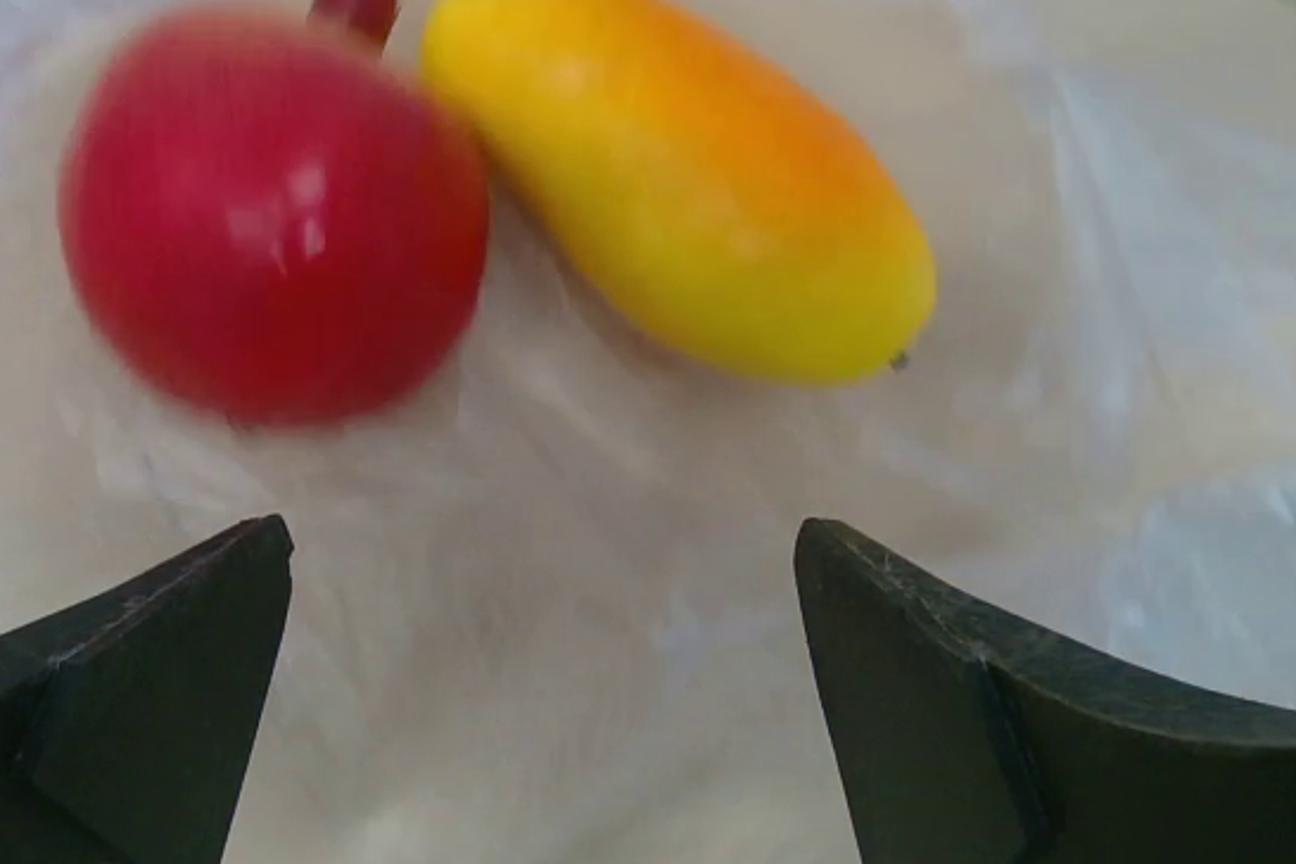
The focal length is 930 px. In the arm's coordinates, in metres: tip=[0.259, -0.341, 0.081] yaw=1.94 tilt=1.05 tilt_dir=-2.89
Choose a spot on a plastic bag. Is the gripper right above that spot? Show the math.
Plastic bag: at (542, 770)
Spot straight below the gripper: (483, 542)
Gap right in the picture: about 0.014 m
Gap up in the picture: about -0.050 m
Picture right, in the arm's axes = (cos(yaw), sin(yaw)) = (cos(1.94), sin(1.94)) = (-0.361, 0.933)
Picture up, in the arm's axes = (-sin(yaw), cos(yaw)) = (-0.933, -0.361)
Move = gap right * picture right + gap up * picture up = 0.014 * (-0.361, 0.933) + (-0.050) * (-0.933, -0.361) = (0.042, 0.031) m
Target = tip + move = (0.259, -0.341) + (0.042, 0.031) = (0.301, -0.310) m
Distance to move = sqrt(0.042^2 + 0.031^2) = 0.052 m
Lined up (within 0.02 m)? 0.052 >= 0.02, so no
